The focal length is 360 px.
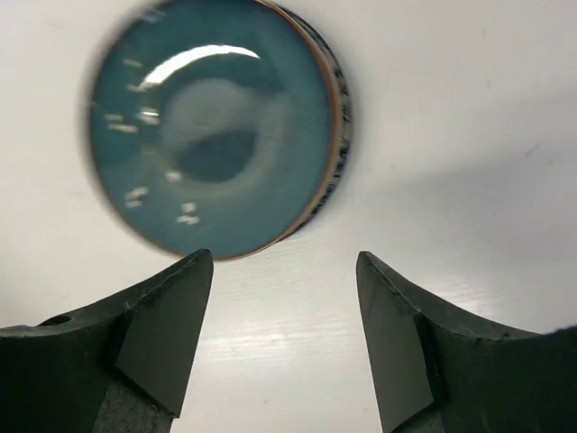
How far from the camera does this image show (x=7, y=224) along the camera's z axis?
0.400 meters

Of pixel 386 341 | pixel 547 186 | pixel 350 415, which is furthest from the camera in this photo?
pixel 350 415

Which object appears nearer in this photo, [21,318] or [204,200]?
[204,200]

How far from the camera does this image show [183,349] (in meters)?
0.116

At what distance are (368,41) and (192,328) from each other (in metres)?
0.286

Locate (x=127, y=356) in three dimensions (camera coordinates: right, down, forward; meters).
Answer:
(-0.038, 0.032, 0.078)

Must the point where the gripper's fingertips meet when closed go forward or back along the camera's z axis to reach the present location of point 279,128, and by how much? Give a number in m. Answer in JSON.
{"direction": "forward", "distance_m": 0.154}

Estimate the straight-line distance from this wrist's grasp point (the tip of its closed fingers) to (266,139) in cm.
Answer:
18.1

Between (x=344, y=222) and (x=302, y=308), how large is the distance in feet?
0.308

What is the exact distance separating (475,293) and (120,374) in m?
0.310

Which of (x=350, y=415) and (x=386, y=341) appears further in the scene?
(x=350, y=415)

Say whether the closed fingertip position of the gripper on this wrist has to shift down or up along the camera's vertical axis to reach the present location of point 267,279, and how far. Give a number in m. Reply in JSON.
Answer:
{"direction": "down", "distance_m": 0.045}

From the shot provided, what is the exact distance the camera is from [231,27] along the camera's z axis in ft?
0.954

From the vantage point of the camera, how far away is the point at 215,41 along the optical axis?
0.298 meters

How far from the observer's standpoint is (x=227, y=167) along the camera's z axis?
12.49 inches

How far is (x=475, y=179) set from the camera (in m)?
0.304

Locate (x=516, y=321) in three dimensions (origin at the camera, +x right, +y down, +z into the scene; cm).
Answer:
(19.3, 9.4, 30.7)

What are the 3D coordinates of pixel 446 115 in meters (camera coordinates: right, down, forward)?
(0.130, -0.085, 0.304)

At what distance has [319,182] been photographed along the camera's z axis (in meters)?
0.291

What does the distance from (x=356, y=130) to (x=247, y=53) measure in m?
0.115

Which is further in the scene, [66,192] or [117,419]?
[66,192]

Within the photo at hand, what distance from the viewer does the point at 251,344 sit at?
0.357 m

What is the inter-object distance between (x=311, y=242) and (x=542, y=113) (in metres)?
0.224

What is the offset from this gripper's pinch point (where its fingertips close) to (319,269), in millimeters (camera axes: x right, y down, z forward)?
(28, 33, 187)

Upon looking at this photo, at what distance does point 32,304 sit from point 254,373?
0.272 metres

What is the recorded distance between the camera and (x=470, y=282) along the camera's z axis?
31.2 centimetres

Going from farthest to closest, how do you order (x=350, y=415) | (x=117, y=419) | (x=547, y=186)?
(x=350, y=415) > (x=547, y=186) > (x=117, y=419)
